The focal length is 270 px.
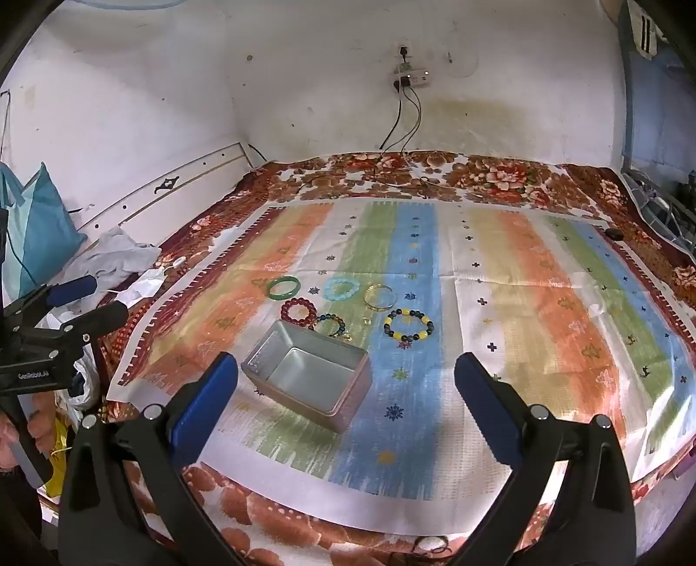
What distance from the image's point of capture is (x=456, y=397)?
0.297m

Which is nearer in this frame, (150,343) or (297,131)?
(150,343)

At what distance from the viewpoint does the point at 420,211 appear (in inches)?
30.67

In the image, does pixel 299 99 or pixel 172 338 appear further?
pixel 299 99

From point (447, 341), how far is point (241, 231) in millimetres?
742

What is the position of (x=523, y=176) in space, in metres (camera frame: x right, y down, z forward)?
(0.725, -0.435, 0.864)

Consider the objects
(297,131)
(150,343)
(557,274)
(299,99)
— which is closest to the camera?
(150,343)

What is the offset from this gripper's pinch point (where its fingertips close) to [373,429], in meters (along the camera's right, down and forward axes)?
(0.031, 0.145, 0.163)

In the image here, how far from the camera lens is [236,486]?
0.682 feet

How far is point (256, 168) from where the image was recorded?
4.272ft

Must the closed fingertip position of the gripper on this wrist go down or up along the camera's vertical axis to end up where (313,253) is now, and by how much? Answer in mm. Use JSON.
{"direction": "up", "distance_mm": 105}

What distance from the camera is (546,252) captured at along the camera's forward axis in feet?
1.776

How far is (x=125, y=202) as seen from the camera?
0.747 m

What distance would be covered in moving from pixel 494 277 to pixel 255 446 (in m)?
0.518

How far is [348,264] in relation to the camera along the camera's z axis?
598mm

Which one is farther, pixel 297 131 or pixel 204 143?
pixel 297 131

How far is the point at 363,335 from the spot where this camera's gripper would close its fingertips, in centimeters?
30.2

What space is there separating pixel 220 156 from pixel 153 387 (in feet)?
4.238

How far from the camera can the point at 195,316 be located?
493 mm

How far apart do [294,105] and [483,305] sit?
4.355 feet

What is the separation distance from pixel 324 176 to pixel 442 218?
625 mm

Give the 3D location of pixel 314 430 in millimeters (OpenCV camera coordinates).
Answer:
(-43, 189, 299)

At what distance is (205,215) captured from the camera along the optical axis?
3.252ft

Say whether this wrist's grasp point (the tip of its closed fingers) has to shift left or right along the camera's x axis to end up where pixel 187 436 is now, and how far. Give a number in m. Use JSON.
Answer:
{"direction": "left", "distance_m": 0.053}

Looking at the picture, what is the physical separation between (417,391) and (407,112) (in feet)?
3.919

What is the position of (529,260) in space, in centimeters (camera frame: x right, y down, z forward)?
(42.9, -5.1, 52.7)

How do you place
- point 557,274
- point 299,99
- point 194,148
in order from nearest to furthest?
point 557,274, point 194,148, point 299,99
